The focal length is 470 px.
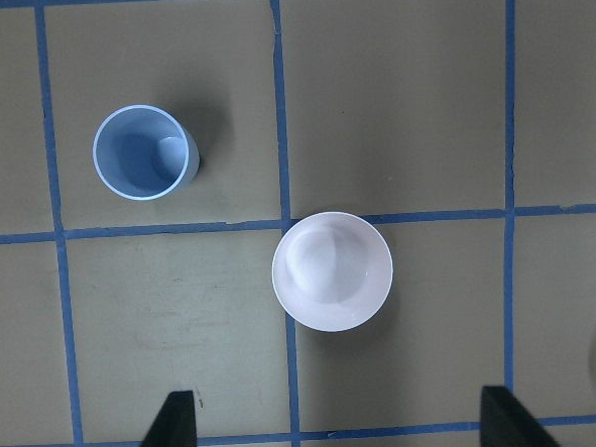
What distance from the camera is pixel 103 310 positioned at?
1.695 feet

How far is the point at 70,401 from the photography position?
529mm

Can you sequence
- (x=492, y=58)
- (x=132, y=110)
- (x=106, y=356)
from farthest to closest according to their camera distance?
1. (x=106, y=356)
2. (x=492, y=58)
3. (x=132, y=110)

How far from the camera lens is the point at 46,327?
519 millimetres

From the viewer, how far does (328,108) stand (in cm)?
49.3

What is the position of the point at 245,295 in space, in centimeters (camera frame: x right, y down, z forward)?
(-5.7, 7.8, 51.5)

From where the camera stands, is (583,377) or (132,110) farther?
(583,377)

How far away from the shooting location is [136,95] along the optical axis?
49.1cm

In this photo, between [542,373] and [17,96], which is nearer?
[17,96]

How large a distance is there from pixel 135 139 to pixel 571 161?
0.456 meters

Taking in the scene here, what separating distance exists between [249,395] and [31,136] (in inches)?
14.26

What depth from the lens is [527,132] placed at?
49.8 cm

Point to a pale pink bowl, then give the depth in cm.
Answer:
(333, 269), 50.7 cm

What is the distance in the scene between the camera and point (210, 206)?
0.505 metres

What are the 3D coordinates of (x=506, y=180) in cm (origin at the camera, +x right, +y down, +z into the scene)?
(22.4, -4.7, 50.4)

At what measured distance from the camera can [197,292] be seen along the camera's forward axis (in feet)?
1.689

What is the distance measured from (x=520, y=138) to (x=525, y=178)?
0.042 meters

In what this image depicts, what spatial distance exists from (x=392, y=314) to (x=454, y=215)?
12.7 cm
